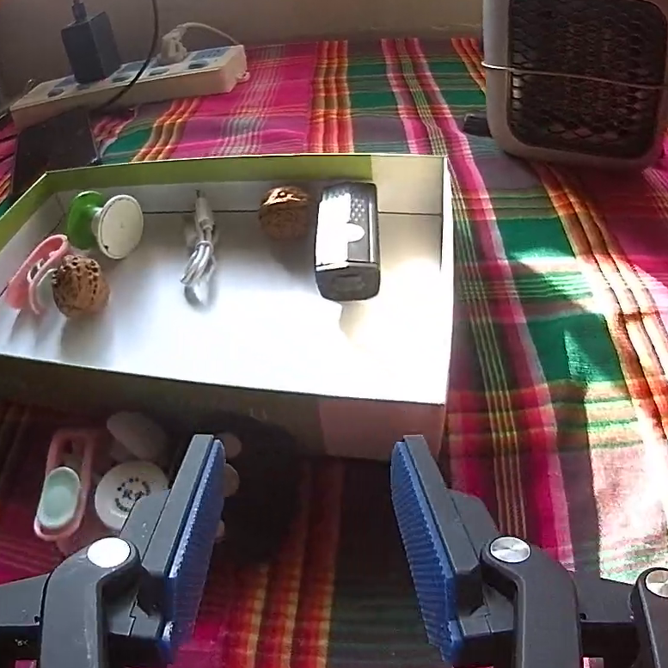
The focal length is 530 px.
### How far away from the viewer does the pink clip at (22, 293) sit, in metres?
About 0.252 metres from the camera.

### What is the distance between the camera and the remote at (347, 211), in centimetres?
About 24.0 centimetres.

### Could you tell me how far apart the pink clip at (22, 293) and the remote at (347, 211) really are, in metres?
It's about 0.173 metres.

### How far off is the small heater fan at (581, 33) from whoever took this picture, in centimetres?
The depth is 23.0 centimetres.

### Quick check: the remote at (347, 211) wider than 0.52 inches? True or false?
True

